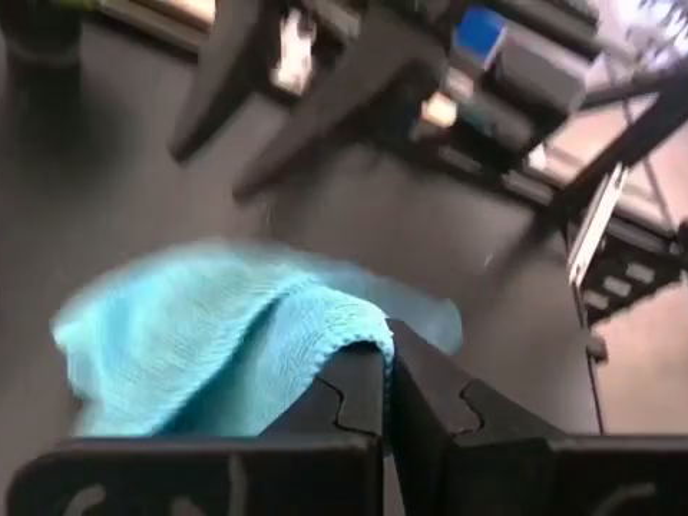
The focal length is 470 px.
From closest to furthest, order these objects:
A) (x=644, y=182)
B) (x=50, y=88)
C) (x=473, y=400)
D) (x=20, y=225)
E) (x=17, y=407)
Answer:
1. (x=473, y=400)
2. (x=17, y=407)
3. (x=20, y=225)
4. (x=50, y=88)
5. (x=644, y=182)

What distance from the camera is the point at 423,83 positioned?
0.163 metres

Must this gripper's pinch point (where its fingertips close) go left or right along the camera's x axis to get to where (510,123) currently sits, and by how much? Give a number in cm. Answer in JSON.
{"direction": "right", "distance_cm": 5.3}

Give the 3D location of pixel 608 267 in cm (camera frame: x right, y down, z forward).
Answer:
(39.8, 1.4, 69.8)

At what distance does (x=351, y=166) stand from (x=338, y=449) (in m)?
0.534

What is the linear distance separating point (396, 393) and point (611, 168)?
1.961 ft

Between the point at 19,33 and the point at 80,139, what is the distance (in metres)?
0.117

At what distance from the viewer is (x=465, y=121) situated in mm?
189

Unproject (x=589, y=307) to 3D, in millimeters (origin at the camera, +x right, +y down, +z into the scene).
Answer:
(410, 83, 773)

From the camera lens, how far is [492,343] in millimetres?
481

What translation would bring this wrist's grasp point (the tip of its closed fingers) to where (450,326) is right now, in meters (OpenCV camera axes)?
(0.099, 0.049, 0.363)

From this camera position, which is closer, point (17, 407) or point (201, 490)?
point (201, 490)

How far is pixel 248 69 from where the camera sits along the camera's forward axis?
171 millimetres

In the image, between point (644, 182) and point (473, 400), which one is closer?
point (473, 400)

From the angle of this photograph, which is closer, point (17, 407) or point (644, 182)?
point (17, 407)

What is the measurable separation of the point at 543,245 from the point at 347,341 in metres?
0.581

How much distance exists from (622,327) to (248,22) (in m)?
2.250

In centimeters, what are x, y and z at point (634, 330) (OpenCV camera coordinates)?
(126.9, 31.7, 202.3)

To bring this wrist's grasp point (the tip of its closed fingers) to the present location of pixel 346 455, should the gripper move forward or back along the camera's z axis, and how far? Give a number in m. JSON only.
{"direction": "back", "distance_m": 0.075}

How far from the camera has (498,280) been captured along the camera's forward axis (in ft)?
1.764

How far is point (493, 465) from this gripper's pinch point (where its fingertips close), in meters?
0.063

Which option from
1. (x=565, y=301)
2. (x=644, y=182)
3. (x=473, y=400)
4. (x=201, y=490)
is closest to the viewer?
(x=201, y=490)

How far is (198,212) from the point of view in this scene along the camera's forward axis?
0.438 meters

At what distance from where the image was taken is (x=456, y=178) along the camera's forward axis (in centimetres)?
61.9

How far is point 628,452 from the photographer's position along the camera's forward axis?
0.116 ft

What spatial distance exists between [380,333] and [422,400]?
24 millimetres

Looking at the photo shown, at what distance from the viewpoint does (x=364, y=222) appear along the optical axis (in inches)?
20.14
